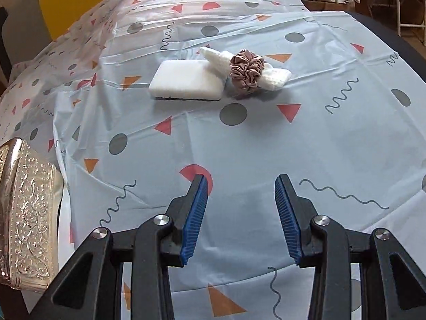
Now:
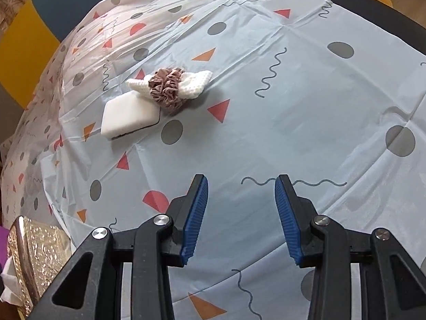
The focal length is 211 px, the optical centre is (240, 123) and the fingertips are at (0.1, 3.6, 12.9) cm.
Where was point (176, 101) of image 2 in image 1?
[253, 86]
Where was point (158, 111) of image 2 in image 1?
[222, 90]
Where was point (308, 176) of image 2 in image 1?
[360, 193]
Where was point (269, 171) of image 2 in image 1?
[327, 179]
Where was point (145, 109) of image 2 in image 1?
[212, 82]
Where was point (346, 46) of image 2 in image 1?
[405, 96]
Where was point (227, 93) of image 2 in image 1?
[299, 98]
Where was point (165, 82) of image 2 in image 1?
[252, 64]
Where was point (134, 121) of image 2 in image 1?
[196, 89]
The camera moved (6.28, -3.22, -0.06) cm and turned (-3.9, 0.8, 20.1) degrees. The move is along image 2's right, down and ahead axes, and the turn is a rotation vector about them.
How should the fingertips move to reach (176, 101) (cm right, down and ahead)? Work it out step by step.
Match in image 1: (253, 86)
Lens distortion: small
Corrected for the turn = (253, 86) rotated by (3.9, -0.8, -20.1) degrees = (234, 70)
Shift in x = 234 − 176 = 58 px
Pixels from centre = 234 − 240 = -6 px
Depth = (focal length × move right − pixels from centre × move ahead) ÷ shift = (211 × 6.28 − (-6) × (-0.06)) ÷ 58 = (1325.08 − 0.36) ÷ 58 = 1324.72 ÷ 58 = 22.8 cm
Right of the camera ≈ -7.2 cm
Down from the camera ≈ -2.5 cm
From the fingertips = (right, down, depth) − fingertips = (-7.2, -2.5, 22.8) − (0.1, 3.6, 12.9) = (-7.3, -6.1, 9.9) cm
Between the fingers? no
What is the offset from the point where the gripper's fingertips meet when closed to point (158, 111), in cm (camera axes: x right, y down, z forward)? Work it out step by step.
Match in image 1: (222, 90)
Lens distortion: too large to triangulate
Depth ≈ 24.8 cm
Right of the camera ≈ -10.2 cm
Down from the camera ≈ -1.4 cm
From the fingertips = (right, down, depth) − fingertips = (-10.2, -1.4, 24.8) − (0.1, 3.6, 12.9) = (-10.3, -5.0, 11.9) cm
Between the fingers? no
